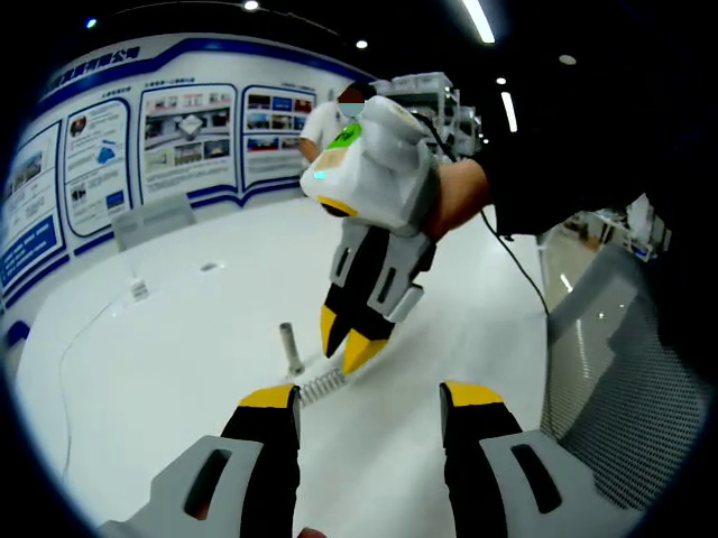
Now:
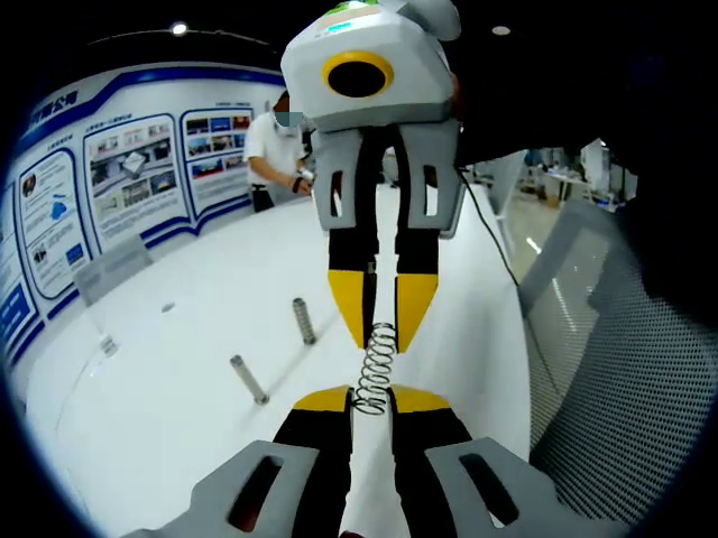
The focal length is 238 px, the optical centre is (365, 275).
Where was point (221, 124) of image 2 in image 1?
[283, 104]
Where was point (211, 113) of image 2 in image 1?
[274, 92]
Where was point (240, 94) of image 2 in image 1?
[306, 79]
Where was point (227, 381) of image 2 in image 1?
[261, 346]
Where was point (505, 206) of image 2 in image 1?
[547, 238]
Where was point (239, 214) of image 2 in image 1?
[288, 194]
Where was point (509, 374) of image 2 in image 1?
[526, 392]
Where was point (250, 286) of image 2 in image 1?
[297, 264]
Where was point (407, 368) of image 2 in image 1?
[438, 366]
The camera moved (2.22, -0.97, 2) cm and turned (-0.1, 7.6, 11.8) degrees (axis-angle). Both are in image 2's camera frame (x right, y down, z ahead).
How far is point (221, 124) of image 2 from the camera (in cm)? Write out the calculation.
In image 1: (283, 104)
Lens distortion: too large to triangulate
Estimated depth ~ 179.6 cm
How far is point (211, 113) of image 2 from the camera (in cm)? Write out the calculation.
In image 1: (274, 92)
Lens distortion: too large to triangulate
Estimated depth ~ 162.8 cm
